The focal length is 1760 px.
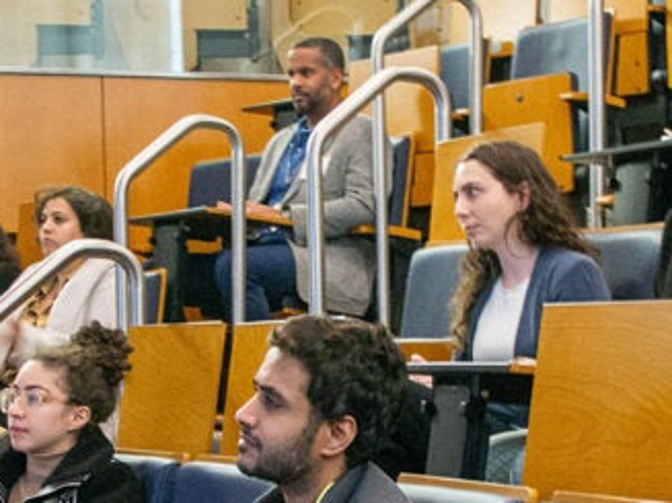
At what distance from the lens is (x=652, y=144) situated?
3072mm

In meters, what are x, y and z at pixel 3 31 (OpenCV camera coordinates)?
(-1.08, -0.71, 5.73)

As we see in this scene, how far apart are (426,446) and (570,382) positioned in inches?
20.3

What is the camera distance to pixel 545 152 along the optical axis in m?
4.09

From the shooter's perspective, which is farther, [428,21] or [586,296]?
[428,21]

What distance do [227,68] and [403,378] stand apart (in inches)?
162

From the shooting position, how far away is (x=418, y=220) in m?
4.45

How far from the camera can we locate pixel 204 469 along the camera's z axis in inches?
99.3

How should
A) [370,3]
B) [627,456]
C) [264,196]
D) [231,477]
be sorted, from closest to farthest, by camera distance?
1. [627,456]
2. [231,477]
3. [264,196]
4. [370,3]

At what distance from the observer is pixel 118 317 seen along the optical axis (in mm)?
3792

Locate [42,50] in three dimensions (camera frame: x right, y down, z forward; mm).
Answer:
(-954, -651, 5759)

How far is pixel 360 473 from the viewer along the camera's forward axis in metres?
1.87

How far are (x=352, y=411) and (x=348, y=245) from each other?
7.03 ft

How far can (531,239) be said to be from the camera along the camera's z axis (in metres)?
2.79

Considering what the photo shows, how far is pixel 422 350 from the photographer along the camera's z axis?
2.89m

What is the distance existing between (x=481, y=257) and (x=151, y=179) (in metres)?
3.12

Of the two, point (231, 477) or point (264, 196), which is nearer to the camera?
point (231, 477)

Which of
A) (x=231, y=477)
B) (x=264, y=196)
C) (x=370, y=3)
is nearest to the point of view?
(x=231, y=477)

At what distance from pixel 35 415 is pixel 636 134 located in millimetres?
2391

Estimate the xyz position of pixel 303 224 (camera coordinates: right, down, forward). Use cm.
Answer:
(-8, -6, 410)

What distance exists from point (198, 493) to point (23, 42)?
349cm

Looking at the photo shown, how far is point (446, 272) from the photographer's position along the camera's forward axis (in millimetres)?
3256
